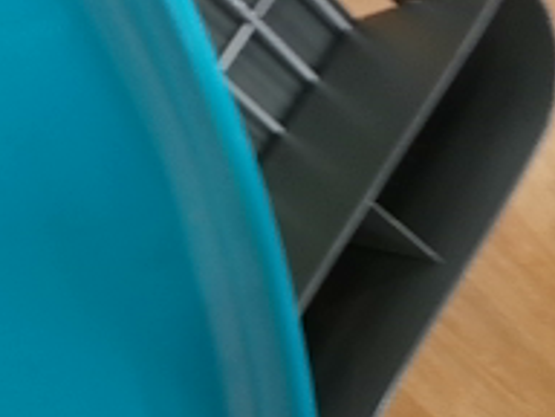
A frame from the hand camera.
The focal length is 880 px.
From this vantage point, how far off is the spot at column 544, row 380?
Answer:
roughly 60.7 cm
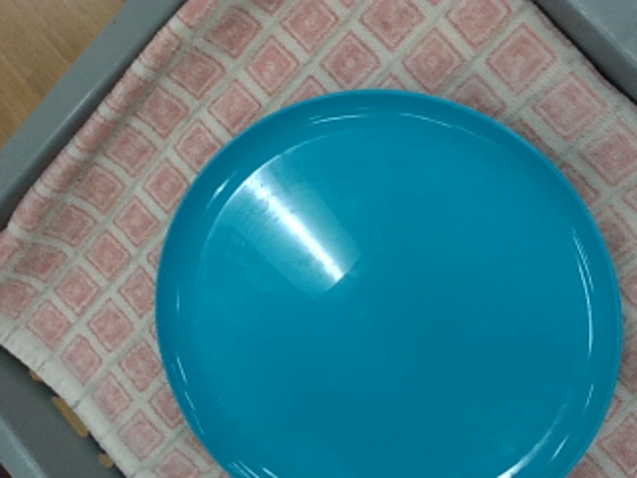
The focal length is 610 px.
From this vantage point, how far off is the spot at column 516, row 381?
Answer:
roughly 22.5 cm
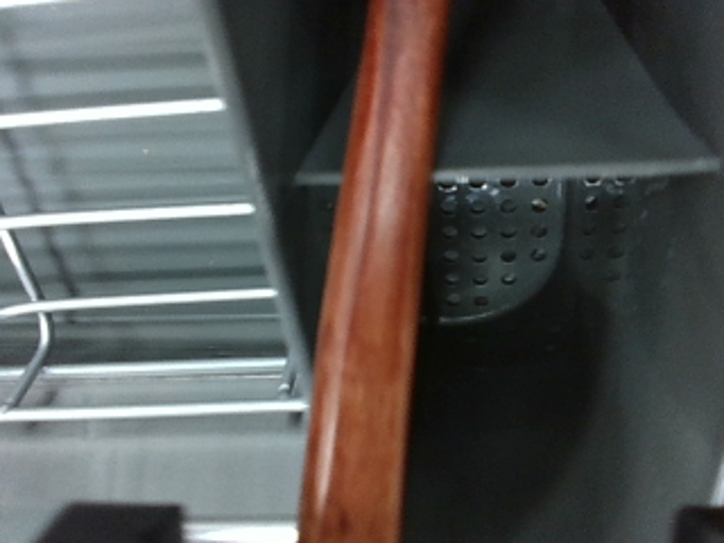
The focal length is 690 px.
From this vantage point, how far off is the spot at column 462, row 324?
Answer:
roughly 21.2 cm
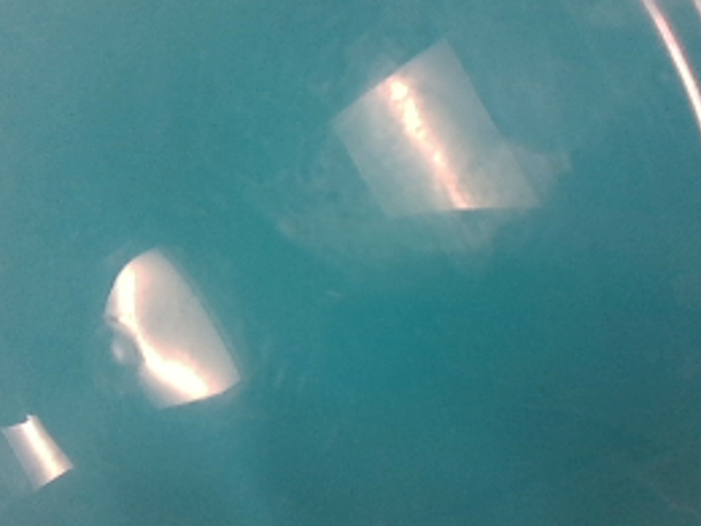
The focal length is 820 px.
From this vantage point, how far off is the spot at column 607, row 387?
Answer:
roughly 7.7 cm
